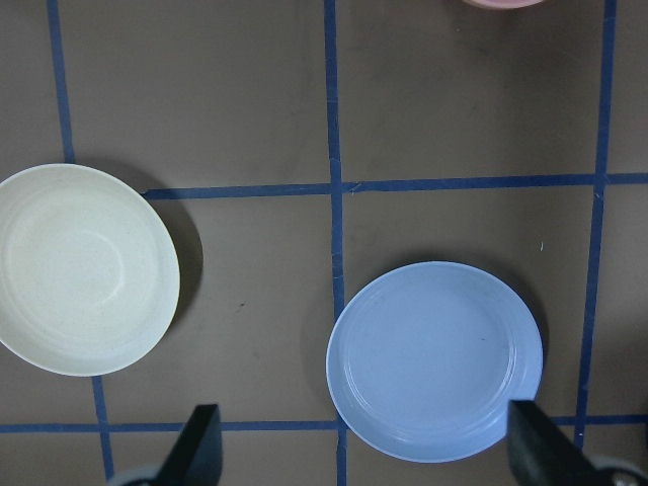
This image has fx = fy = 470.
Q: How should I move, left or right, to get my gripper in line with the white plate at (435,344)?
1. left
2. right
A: 2
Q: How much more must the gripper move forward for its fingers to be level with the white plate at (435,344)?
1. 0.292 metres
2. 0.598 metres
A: 1
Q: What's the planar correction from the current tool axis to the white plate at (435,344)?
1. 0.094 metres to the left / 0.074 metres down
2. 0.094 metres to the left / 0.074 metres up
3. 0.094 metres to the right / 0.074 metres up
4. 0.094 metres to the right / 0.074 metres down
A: 4
